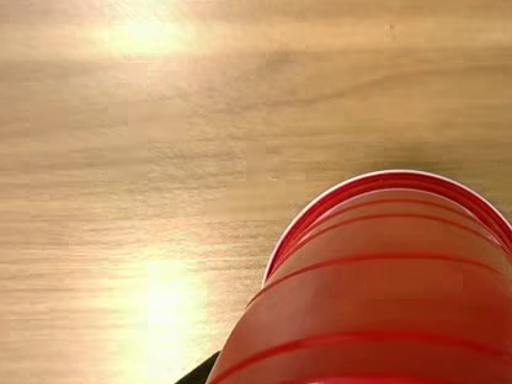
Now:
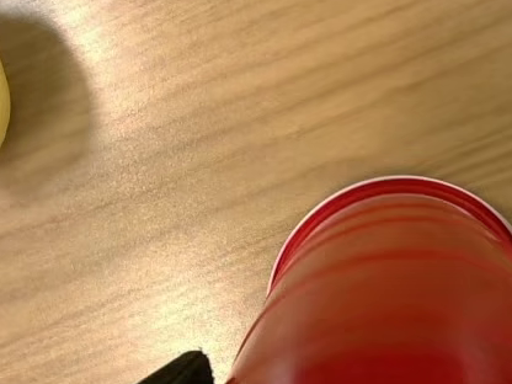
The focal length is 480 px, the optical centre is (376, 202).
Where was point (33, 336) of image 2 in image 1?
out of view
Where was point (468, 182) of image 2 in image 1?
out of view
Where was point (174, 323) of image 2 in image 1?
out of view
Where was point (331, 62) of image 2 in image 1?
out of view
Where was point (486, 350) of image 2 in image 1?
on the gripper
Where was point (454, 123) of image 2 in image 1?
out of view
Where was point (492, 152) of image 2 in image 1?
out of view
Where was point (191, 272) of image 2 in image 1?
out of view
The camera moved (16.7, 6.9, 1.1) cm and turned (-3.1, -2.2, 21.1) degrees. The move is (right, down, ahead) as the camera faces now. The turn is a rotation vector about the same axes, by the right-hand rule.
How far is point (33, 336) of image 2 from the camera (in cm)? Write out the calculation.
In image 1: out of view, so can't triangulate
Estimated depth ≈ 18.6 cm
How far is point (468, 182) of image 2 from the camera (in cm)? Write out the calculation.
In image 1: out of view, so can't triangulate
Estimated depth ≈ 17.4 cm
